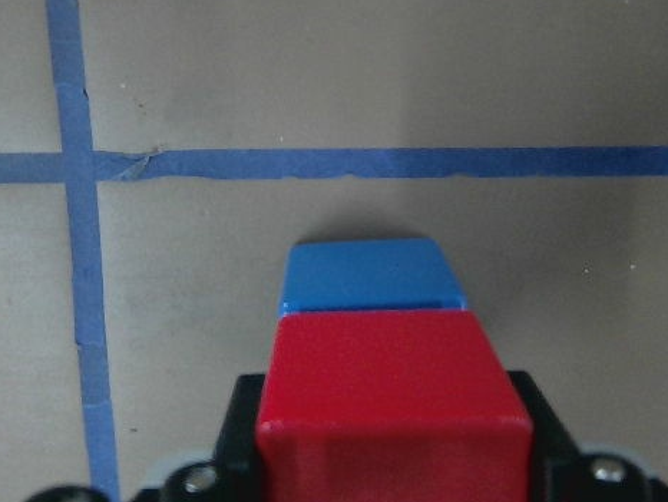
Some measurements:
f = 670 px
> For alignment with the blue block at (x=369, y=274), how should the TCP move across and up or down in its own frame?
0.1 cm left, then 2.4 cm up
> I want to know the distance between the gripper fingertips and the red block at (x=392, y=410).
About 4.0 cm
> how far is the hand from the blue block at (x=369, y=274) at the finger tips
About 4.1 cm
